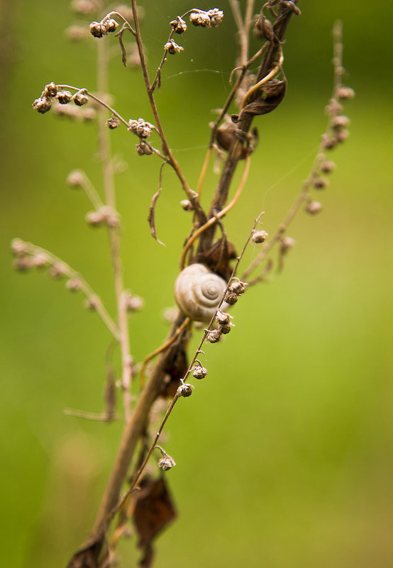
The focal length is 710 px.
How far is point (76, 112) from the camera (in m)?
0.20
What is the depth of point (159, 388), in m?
0.17
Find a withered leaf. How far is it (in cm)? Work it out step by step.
Location: (152, 217)
Edge pixels: (155, 193), (159, 244)
Span in pixels = sqrt((159 - 155)**2 + (244 - 193)**2) = 51 px
True span ~ 1.2 cm
Depth = focal length * true span / span in pixels = 710 * 1.2 / 51 = 16.7 cm
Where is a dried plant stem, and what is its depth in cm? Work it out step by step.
Location: (114, 230)
Edge pixels: (103, 37), (128, 418)
Span in pixels = sqrt((128 - 103)**2 + (418 - 37)**2) = 382 px
True span ~ 11.6 cm
Depth = focal length * true span / span in pixels = 710 * 11.6 / 382 = 21.6 cm
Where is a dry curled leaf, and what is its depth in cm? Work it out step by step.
Location: (152, 515)
Edge pixels: (144, 567), (159, 477)
Span in pixels = sqrt((159 - 144)**2 + (567 - 477)**2) = 91 px
True span ~ 2.4 cm
Depth = focal length * true span / span in pixels = 710 * 2.4 / 91 = 18.7 cm
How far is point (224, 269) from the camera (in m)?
0.17
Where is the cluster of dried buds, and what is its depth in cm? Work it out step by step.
Location: (42, 261)
Edge pixels: (10, 246), (81, 284)
Span in pixels = sqrt((81 - 10)**2 + (284 - 246)**2) = 81 px
True span ~ 2.4 cm
Depth = focal length * true span / span in pixels = 710 * 2.4 / 81 = 21.0 cm
